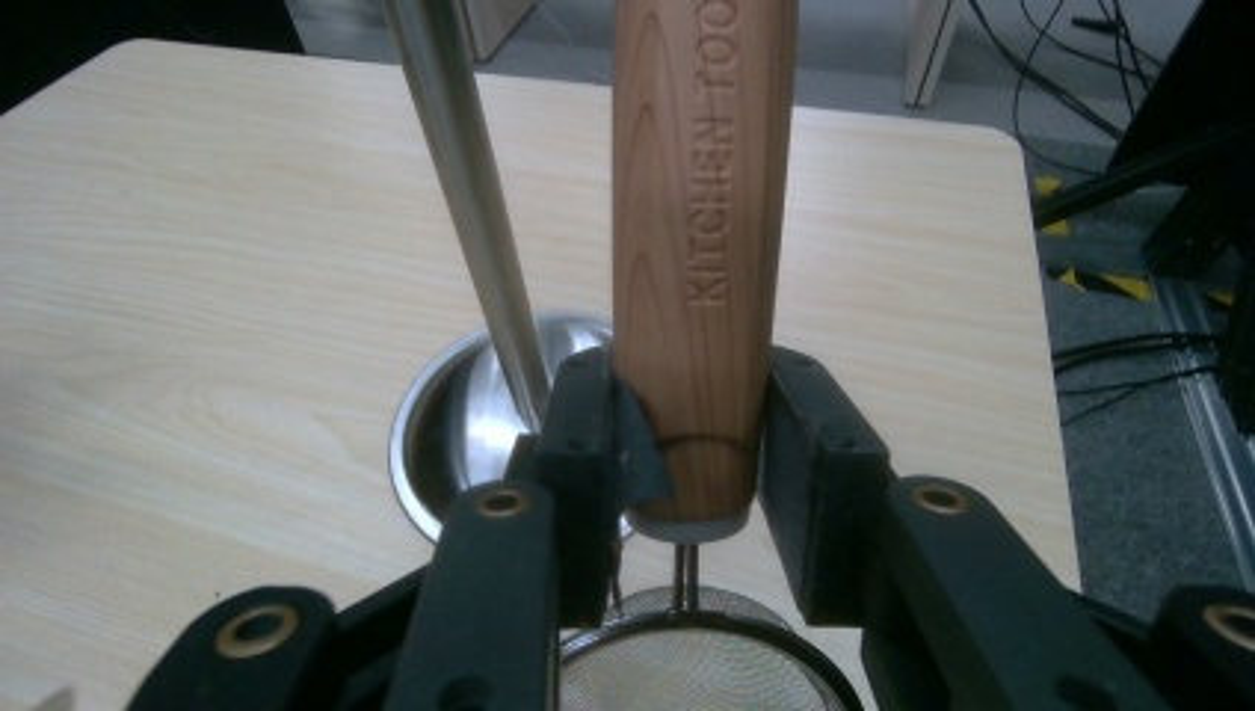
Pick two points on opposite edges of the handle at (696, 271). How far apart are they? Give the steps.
Actual span ≈ 2.2 cm
Opposite edges: (614, 271), (774, 271)
Span in the image = 774 − 614 = 160 px
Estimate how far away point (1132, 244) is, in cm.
118.8
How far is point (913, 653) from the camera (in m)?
0.07
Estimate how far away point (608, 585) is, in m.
0.08
